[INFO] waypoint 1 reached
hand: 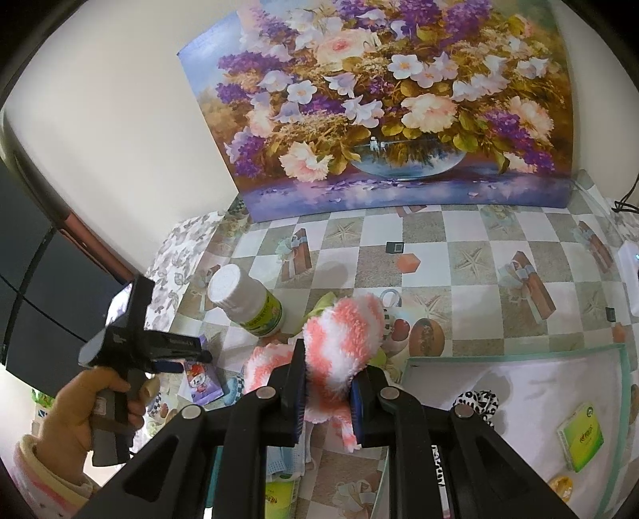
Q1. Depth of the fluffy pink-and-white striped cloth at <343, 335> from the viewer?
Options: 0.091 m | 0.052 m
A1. 0.091 m

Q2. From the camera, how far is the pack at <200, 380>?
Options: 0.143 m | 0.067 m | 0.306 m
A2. 0.306 m

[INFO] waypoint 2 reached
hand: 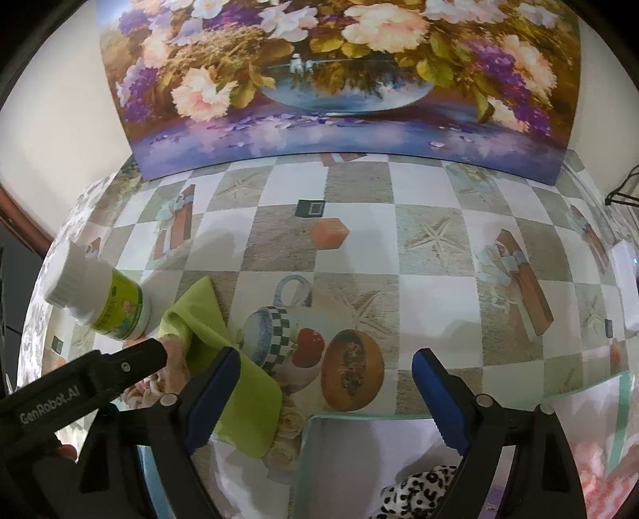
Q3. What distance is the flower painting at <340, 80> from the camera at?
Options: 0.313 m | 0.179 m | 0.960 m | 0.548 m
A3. 0.179 m

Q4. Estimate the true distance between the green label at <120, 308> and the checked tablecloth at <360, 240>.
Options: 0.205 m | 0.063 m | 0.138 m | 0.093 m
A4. 0.205 m

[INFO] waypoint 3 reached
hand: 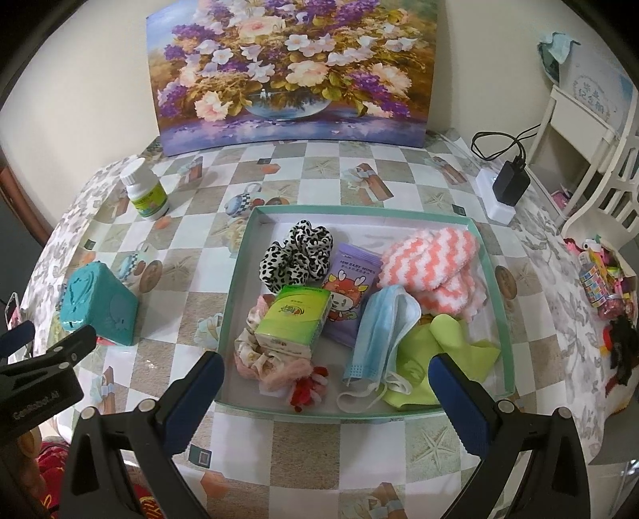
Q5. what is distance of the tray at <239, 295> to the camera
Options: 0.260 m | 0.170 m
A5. 0.260 m

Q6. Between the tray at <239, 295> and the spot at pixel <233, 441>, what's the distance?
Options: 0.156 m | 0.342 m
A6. 0.156 m

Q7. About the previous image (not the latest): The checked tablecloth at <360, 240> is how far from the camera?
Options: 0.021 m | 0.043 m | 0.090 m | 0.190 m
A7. 0.190 m

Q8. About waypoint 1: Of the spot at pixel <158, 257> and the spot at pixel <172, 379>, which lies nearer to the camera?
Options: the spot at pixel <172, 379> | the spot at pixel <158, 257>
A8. the spot at pixel <172, 379>

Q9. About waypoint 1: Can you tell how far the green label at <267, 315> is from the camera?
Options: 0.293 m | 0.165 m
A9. 0.293 m

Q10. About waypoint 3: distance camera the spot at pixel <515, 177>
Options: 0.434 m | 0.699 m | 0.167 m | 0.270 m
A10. 0.270 m

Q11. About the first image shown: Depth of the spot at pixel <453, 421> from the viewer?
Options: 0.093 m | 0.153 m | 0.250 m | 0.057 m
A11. 0.057 m

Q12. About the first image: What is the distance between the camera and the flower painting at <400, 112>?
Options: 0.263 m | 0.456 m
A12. 0.263 m

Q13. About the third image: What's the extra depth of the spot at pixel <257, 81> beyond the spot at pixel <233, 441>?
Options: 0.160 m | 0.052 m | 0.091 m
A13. 0.160 m

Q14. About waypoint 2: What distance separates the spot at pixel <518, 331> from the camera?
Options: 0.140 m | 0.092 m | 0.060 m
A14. 0.140 m

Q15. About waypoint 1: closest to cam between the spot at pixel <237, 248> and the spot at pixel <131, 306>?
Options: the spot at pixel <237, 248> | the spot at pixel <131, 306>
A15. the spot at pixel <131, 306>

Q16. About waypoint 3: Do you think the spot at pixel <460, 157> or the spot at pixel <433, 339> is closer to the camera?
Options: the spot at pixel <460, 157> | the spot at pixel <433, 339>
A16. the spot at pixel <433, 339>

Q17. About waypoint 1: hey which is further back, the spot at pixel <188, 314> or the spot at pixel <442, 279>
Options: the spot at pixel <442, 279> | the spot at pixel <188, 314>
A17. the spot at pixel <188, 314>

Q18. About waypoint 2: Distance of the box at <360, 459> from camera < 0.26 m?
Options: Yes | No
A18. Yes

